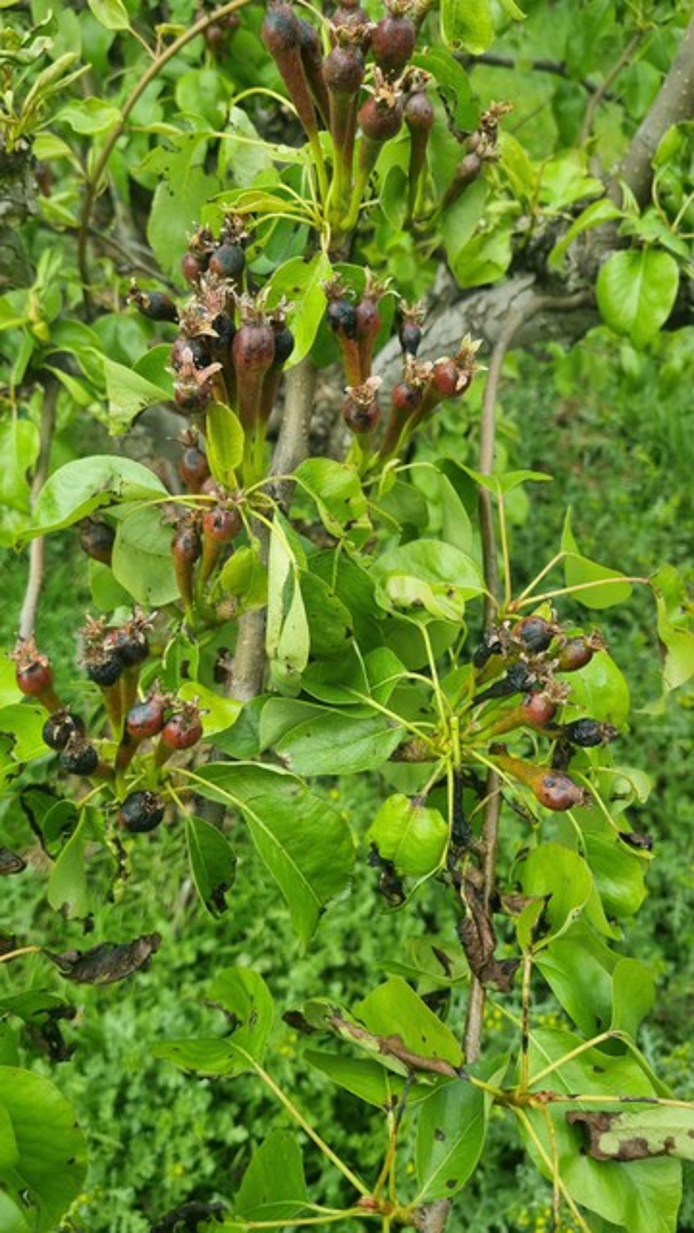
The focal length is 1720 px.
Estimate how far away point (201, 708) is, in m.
0.673
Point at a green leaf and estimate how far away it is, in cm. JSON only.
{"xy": [288, 835], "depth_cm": 67.2}
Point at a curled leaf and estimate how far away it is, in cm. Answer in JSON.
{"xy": [106, 960], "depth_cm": 69.8}
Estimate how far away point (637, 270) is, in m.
0.923
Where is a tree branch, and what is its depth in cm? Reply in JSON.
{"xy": [284, 490], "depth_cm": 72.4}
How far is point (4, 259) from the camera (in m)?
0.931
